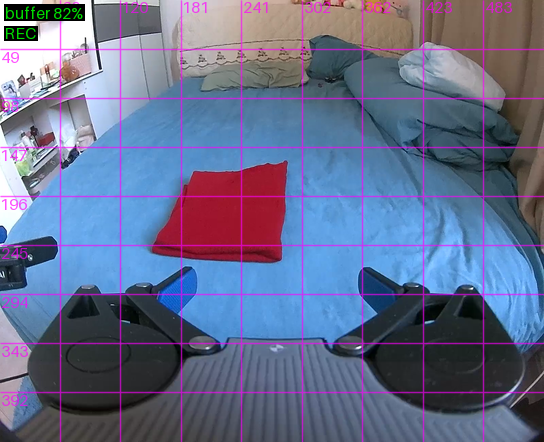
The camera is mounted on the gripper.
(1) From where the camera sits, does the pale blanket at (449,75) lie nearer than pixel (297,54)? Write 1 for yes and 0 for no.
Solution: 1
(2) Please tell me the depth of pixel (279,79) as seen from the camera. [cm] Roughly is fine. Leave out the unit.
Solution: 134
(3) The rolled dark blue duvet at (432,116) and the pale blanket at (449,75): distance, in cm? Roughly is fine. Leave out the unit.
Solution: 15
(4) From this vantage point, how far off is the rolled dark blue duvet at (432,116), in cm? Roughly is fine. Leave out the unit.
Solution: 61
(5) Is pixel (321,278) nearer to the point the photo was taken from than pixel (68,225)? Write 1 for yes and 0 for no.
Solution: 1
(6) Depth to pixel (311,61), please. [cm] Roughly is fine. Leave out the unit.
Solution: 150
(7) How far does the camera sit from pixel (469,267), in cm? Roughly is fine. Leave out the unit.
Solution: 37
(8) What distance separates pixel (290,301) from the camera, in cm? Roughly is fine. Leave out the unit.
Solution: 35
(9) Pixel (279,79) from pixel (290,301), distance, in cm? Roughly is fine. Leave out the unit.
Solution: 135
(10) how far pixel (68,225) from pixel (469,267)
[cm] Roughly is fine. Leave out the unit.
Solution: 89
